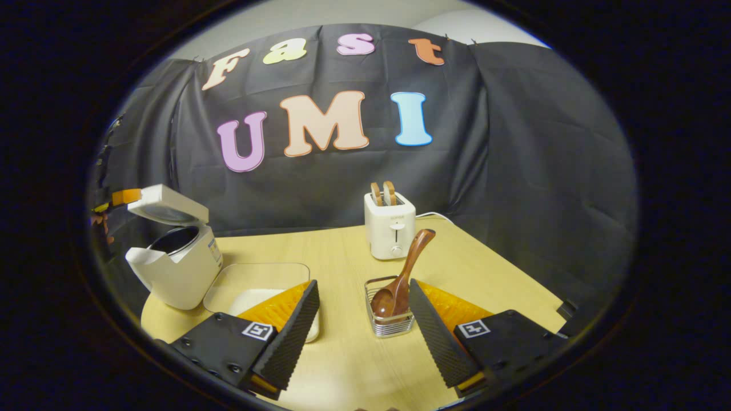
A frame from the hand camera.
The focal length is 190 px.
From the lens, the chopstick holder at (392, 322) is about 23.7 centimeters away.
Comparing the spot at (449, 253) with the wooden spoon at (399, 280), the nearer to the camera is the wooden spoon at (399, 280).
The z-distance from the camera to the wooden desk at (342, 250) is 55.8 centimeters.
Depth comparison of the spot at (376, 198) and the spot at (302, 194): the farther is the spot at (302, 194).
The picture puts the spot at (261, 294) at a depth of 34.3 centimeters.
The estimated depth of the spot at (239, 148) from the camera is 62.8 centimeters.
